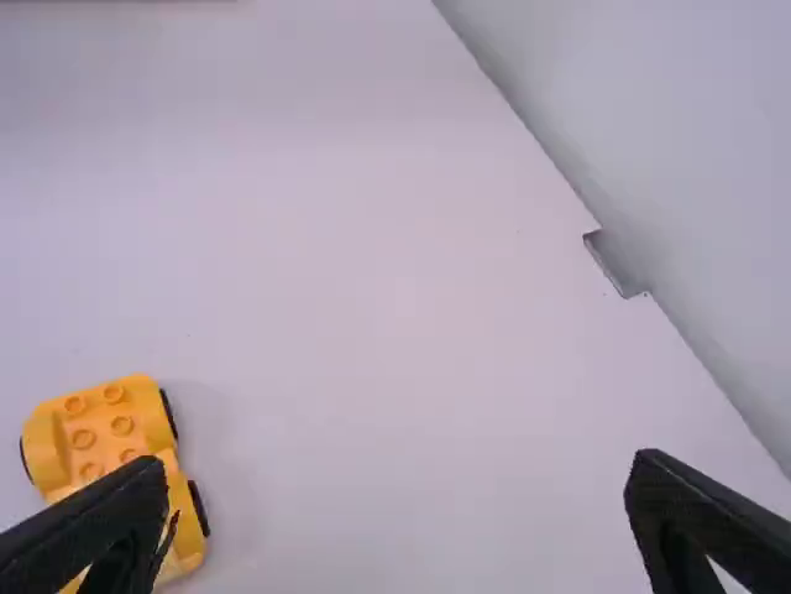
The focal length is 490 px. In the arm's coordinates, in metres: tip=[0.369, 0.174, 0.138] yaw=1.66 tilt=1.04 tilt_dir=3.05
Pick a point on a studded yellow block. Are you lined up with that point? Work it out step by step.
Studded yellow block: pixel (83, 433)
Where the gripper would land if it went straight down: (297, 555)
Error right in the picture ≈ -0.103 m
Error up in the picture ≈ 0.044 m
Picture right, in the arm's axes = (cos(yaw), sin(yaw)) = (cos(1.66), sin(1.66)) = (-0.089, 0.996)
Picture up, in the arm's axes = (-sin(yaw), cos(yaw)) = (-0.996, -0.089)
Move = error right × picture right + error up × picture up = -0.103 × (-0.089, 0.996) + 0.044 × (-0.996, -0.089) = (-0.035, -0.107) m
New position = tip + move = (0.369, 0.174) + (-0.035, -0.107) = (0.334, 0.067) m
Distance to move = √((-0.035)² + (-0.107)²) = 0.113 m
Lined up (within 0.02 m)? 0.113 ≥ 0.02, so no
